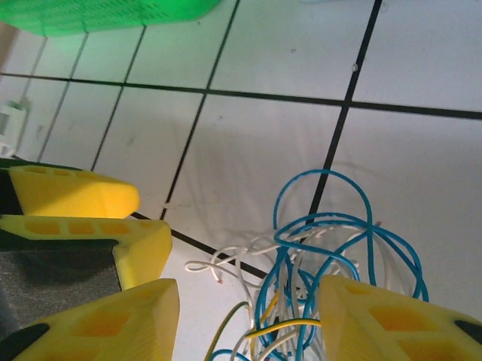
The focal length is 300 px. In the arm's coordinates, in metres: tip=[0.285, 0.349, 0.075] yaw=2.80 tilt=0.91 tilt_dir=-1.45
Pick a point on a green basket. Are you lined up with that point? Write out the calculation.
Green basket: pixel (49, 18)
Spot straight below the gripper: (309, 288)
Gap right in the picture ≈ -0.221 m
Gap up in the picture ≈ 0.249 m
Picture right, in the arm's axes = (cos(yaw), sin(yaw)) = (cos(2.80), sin(2.80)) = (-0.942, 0.335)
Picture up, in the arm's axes = (-sin(yaw), cos(yaw)) = (-0.335, -0.942)
Move = gap right × picture right + gap up × picture up = -0.221 × (-0.942, 0.335) + 0.249 × (-0.335, -0.942) = (0.125, -0.309) m
Target = tip + move = (0.285, 0.349) + (0.125, -0.309) = (0.410, 0.040) m
Distance to move = √(0.125² + (-0.309)²) = 0.333 m
Lined up (within 0.02 m)? 0.333 ≥ 0.02, so no
